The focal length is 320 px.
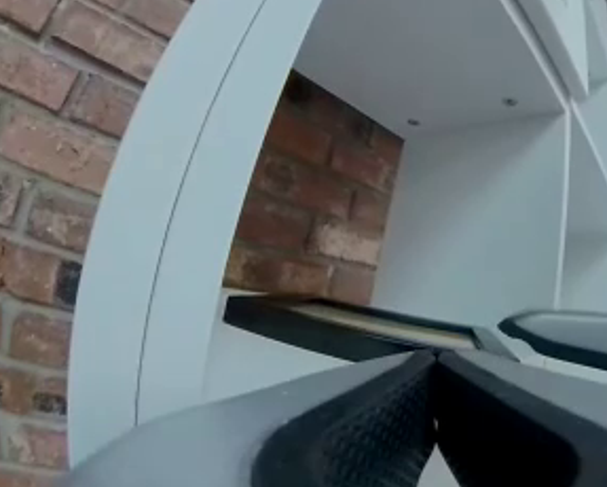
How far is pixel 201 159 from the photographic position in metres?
0.080

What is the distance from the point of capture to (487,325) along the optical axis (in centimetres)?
25.5

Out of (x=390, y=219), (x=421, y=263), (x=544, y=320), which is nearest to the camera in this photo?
(x=544, y=320)

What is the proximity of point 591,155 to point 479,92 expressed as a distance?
22.0cm

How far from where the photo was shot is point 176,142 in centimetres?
7.6

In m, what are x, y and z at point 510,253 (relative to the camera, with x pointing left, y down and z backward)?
(-0.183, 0.013, -0.247)

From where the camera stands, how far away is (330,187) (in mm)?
451

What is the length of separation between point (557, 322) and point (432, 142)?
0.298m

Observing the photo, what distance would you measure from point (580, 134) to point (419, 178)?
0.685 feet

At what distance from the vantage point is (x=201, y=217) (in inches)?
3.24

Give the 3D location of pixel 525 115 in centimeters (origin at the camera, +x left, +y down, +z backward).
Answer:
(-21.3, -12.8, -24.6)

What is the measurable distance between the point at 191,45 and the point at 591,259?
3.351 feet

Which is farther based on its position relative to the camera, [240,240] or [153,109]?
[240,240]

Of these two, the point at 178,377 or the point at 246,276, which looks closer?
the point at 178,377

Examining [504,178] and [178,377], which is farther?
[504,178]

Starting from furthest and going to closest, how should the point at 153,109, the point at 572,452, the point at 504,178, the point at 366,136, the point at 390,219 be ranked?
1. the point at 366,136
2. the point at 390,219
3. the point at 504,178
4. the point at 153,109
5. the point at 572,452

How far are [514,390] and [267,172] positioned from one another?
1.229ft

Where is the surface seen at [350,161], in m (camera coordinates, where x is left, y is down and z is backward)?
(-0.064, -0.119, -0.461)

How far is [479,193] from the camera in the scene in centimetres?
28.8

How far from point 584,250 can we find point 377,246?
27.66 inches

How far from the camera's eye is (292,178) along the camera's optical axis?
1.390 feet

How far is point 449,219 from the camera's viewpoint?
0.315 meters

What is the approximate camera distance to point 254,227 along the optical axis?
1.336 feet
